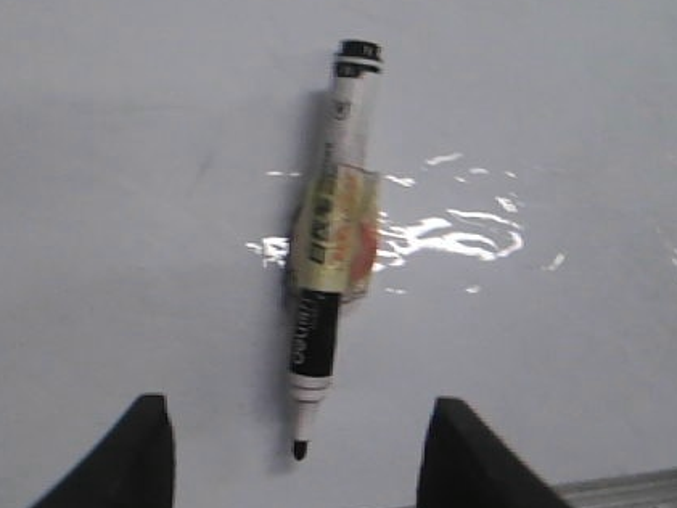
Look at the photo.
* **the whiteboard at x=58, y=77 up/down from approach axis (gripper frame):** up by 2.6 centimeters
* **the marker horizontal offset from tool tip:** right by 1.0 centimeters
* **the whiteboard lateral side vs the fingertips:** left
